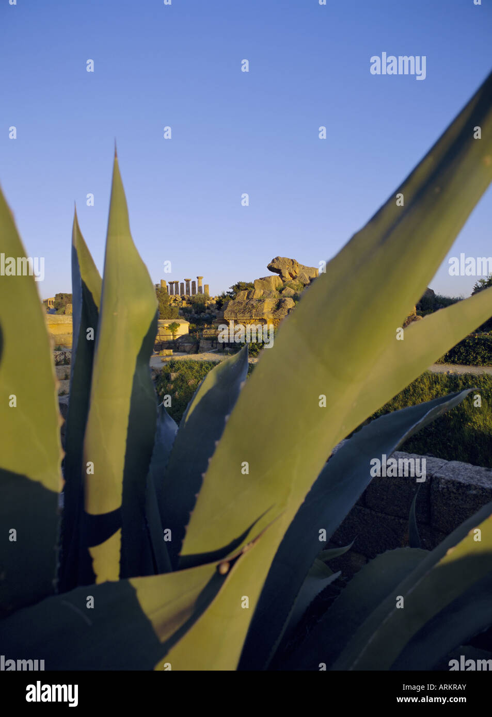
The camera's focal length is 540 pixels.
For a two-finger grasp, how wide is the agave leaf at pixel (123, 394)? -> 0.6 ft
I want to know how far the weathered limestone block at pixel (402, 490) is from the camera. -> 8.4 ft
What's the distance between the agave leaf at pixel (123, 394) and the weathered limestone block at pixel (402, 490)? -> 5.3 ft
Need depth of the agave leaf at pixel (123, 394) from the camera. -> 4.8 ft
